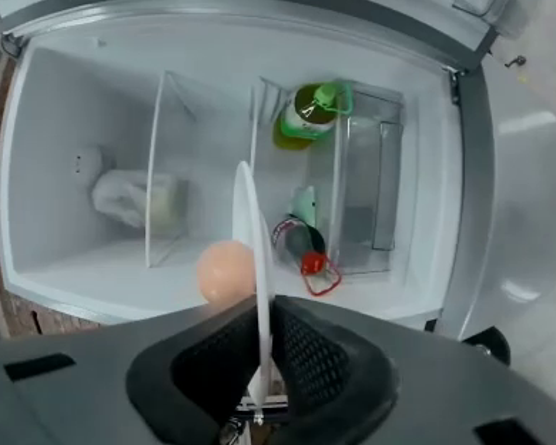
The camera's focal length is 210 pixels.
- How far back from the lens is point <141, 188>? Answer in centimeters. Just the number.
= 47.6
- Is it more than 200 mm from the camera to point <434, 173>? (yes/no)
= Yes.
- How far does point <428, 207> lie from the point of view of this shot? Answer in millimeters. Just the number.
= 347
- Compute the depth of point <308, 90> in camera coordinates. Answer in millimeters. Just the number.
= 372
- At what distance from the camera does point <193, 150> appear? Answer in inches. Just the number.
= 25.2
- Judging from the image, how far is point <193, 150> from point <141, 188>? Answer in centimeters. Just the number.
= 23.3
